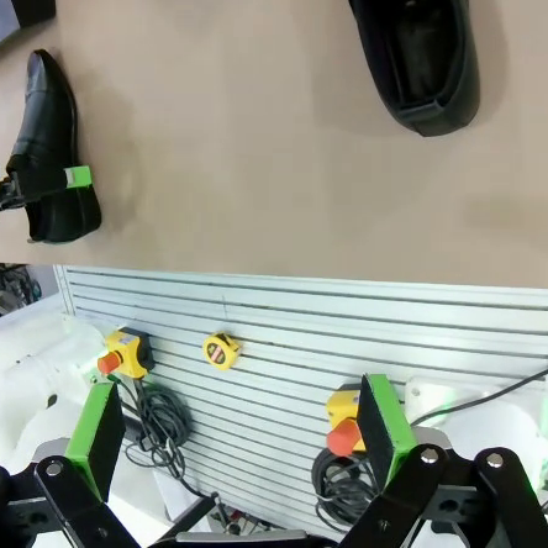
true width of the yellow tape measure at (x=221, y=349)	2 inches
